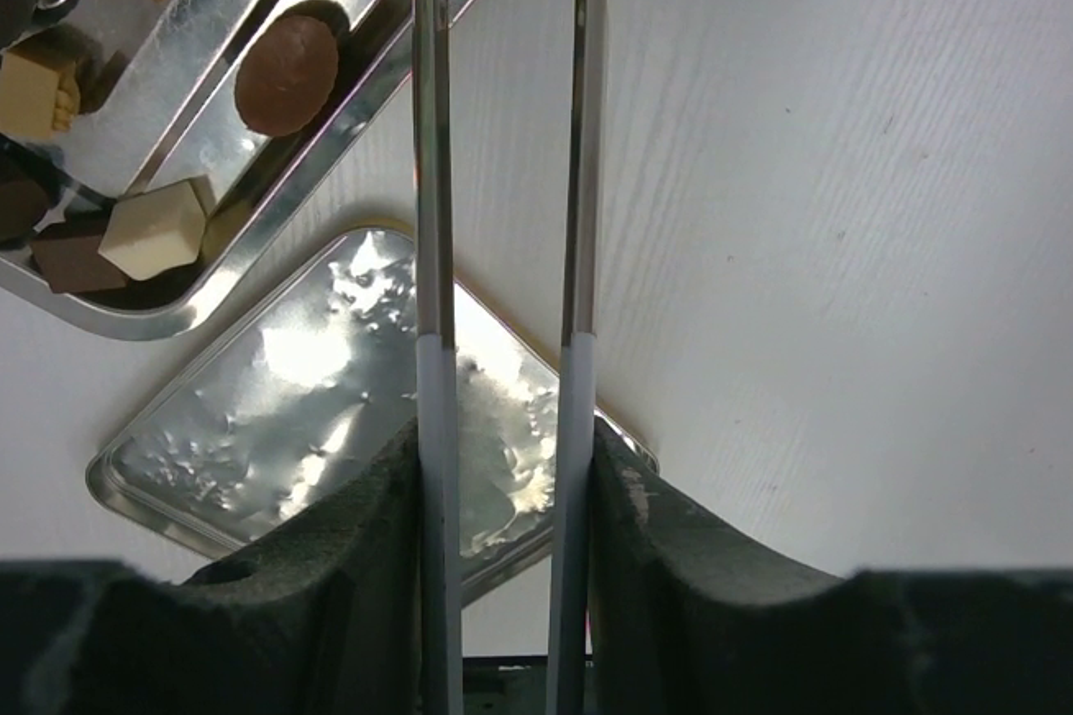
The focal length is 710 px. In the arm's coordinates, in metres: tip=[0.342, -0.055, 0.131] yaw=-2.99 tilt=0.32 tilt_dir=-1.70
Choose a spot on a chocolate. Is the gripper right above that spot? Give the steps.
Chocolate: pixel (286, 77)
Spot straight below the gripper: (478, 204)
Error right in the picture ≈ -0.055 m
Error up in the picture ≈ 0.049 m
Picture right, in the arm's axes = (cos(yaw), sin(yaw)) = (cos(-2.99), sin(-2.99)) = (-0.989, -0.151)
Picture up, in the arm's axes = (-sin(yaw), cos(yaw)) = (0.151, -0.989)
Move = error right × picture right + error up × picture up = -0.055 × (-0.989, -0.151) + 0.049 × (0.151, -0.989) = (0.062, -0.040) m
Target = tip + move = (0.342, -0.055) + (0.062, -0.040) = (0.404, -0.095) m
Distance to move = √(0.062² + (-0.040)²) = 0.074 m
Lined up (within 0.02 m)? 0.074 ≥ 0.02, so no
